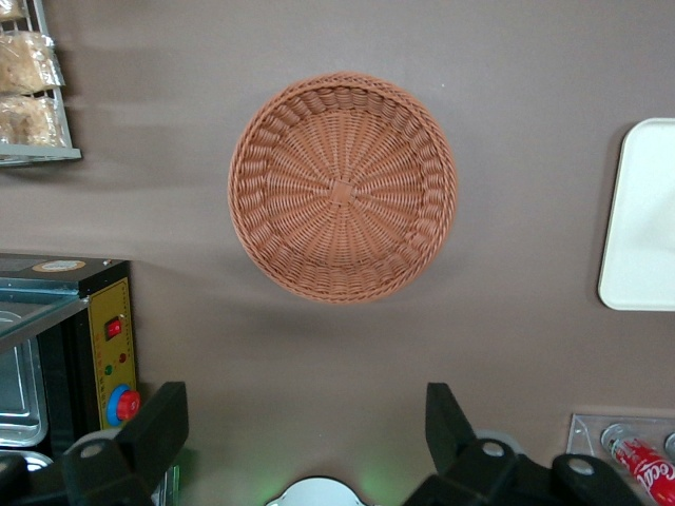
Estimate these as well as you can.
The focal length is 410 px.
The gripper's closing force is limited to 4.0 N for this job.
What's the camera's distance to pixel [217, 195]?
0.585m

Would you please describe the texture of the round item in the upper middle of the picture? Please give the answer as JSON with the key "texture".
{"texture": "woven wicker, with strands radiating from the centre"}

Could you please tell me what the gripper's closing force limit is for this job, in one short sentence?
The gripper's closing force is limited to 4.0 N.

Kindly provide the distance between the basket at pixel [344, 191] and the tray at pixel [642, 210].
0.416m

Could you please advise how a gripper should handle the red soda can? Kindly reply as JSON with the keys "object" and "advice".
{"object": "red soda can", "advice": "Grip it gently around its sides, avoid squeezing hard enough to dent it, and do not shake it."}

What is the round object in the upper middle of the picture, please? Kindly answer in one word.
Basket

